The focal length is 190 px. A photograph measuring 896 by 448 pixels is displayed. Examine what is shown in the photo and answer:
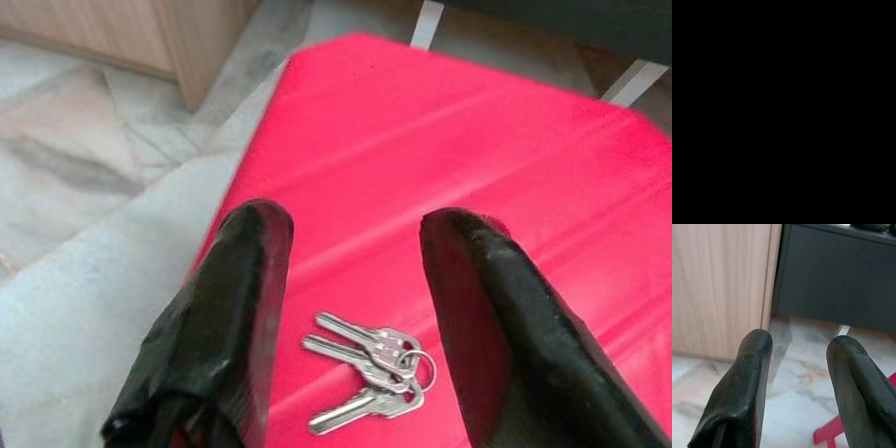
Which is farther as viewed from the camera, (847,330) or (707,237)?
(847,330)

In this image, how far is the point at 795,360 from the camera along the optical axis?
0.906m

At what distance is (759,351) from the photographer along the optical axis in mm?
80

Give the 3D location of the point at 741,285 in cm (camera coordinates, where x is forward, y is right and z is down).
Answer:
(51.0, -11.4, -13.8)

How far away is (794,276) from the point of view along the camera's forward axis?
663 mm

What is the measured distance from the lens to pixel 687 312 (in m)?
0.585

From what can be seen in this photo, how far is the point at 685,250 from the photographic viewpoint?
0.454 m

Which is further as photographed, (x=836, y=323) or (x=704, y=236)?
(x=836, y=323)

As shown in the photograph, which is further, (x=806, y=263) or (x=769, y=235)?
(x=806, y=263)

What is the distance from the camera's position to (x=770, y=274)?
485 millimetres

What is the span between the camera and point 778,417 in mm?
691

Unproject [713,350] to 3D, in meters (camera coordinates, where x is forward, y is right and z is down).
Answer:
(0.705, -0.262, 0.054)

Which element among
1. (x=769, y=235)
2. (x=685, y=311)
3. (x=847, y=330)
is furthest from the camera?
(x=847, y=330)

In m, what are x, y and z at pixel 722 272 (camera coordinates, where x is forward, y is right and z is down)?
(0.488, -0.159, -0.164)

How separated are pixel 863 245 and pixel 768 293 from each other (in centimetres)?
33.7

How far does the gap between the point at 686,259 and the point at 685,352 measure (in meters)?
0.383

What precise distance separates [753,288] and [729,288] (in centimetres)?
6.6

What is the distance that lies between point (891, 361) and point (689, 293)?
3.317 ft

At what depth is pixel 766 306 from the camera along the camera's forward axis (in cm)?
55.5

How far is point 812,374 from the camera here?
86.3 centimetres

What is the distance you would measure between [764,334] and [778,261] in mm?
588

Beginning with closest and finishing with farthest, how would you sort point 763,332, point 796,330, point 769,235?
1. point 763,332
2. point 769,235
3. point 796,330

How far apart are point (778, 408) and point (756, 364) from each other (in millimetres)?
699
